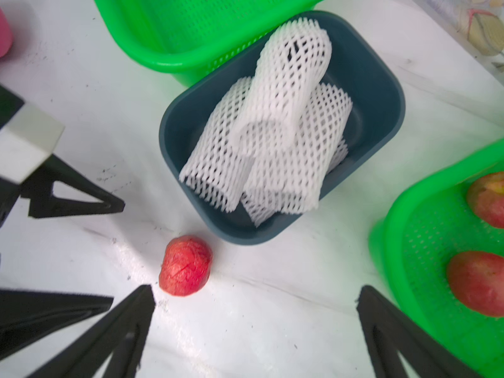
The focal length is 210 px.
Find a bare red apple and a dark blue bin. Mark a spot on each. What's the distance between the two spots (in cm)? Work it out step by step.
Bare red apple: pixel (185, 266), depth ≈ 20.5 cm
Dark blue bin: pixel (382, 98), depth ≈ 24.2 cm
Offset in the image plane ≈ 26.9 cm
Depth offset = 24.2 - 20.5 = 3.7 cm
Straight-line distance = √(offset in the image plane² + depth offset²) = √(26.9² + 3.7²) = 27.2 cm
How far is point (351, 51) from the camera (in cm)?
24.9
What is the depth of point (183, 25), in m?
0.304
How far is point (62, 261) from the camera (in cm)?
25.1
